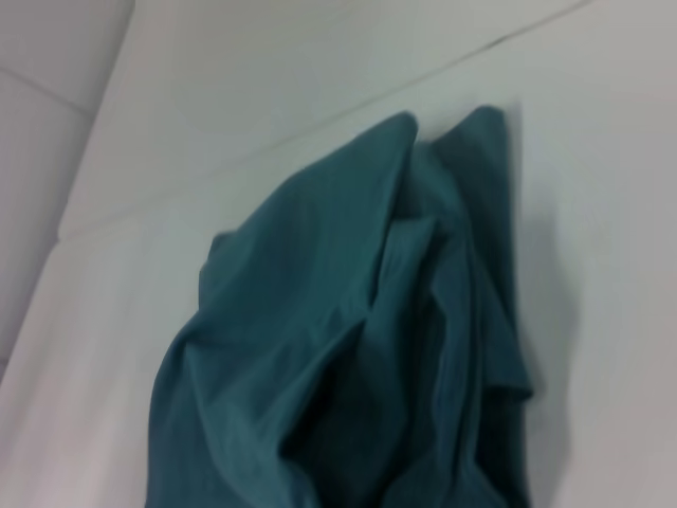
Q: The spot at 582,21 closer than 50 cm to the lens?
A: yes
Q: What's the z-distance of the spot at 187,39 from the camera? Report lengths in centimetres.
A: 79.2
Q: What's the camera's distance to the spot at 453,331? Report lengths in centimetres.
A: 27.8
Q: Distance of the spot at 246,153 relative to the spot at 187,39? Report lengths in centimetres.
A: 30.1
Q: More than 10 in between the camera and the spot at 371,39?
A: yes
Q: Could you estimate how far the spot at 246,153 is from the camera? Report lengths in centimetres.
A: 57.1
